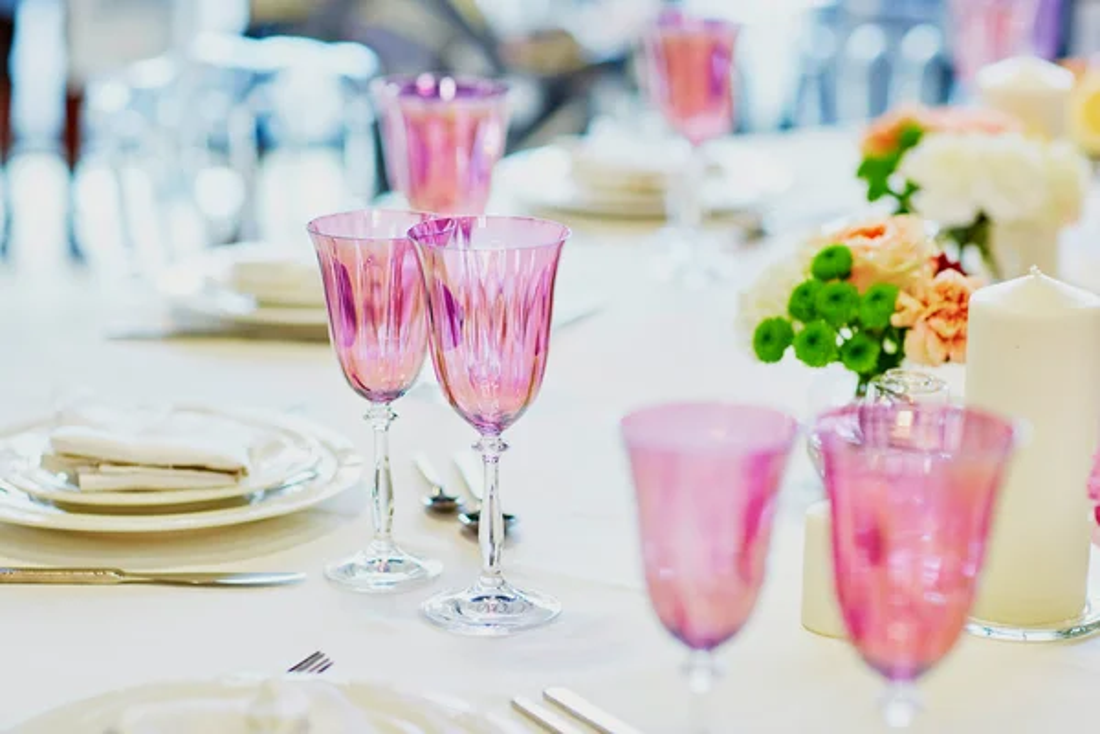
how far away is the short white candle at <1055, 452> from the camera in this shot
roughly 1336 mm
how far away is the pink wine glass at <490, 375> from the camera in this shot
roughly 1324 mm
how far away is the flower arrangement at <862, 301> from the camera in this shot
roughly 1496 mm
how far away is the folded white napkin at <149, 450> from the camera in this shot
roughly 1469 mm
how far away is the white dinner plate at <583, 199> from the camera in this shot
roughly 2382 mm
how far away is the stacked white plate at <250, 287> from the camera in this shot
roughly 1947 mm
